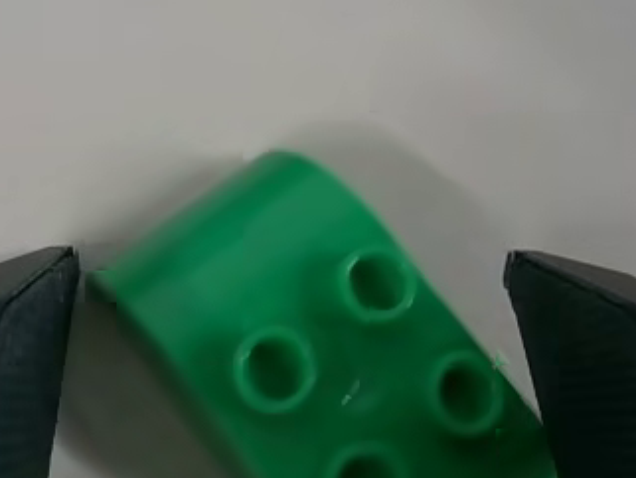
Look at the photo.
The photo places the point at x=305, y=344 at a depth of 9.0 centimetres.
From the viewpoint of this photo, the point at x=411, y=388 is 9.3 centimetres away.
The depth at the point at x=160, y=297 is 9.0 centimetres.
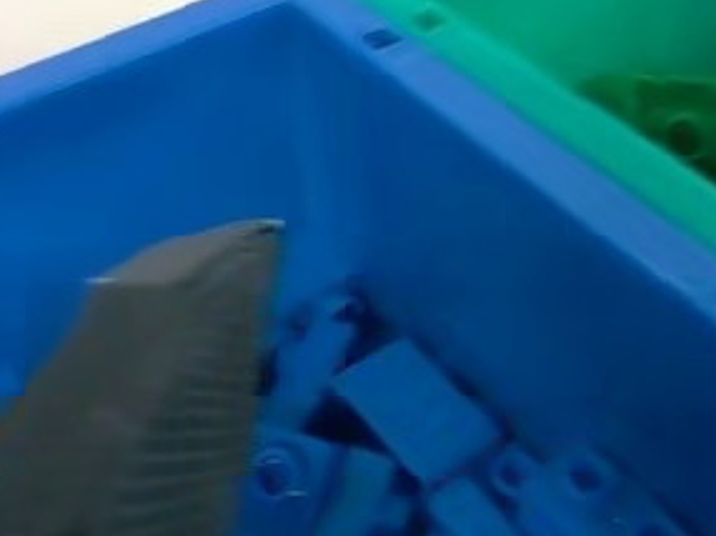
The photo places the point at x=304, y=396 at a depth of 20.4 centimetres.
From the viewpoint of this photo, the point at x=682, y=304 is 13.8 centimetres away.
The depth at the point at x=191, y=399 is 7.7 centimetres.
